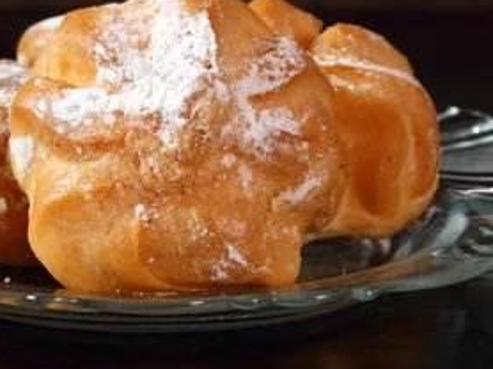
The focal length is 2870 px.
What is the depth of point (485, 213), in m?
0.601
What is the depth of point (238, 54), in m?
0.585
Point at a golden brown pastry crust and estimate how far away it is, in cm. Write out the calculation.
Location: (174, 146)
Endpoints: (11, 139), (341, 153)
Span in the image = √((341 - 11)² + (153 - 139)²) = 330 px
Actual span ≈ 6.6 cm
Distance from the camera = focal length · actual span / span in the image = 2870 · 6.6 / 330 = 57.4 cm
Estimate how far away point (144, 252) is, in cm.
57.0
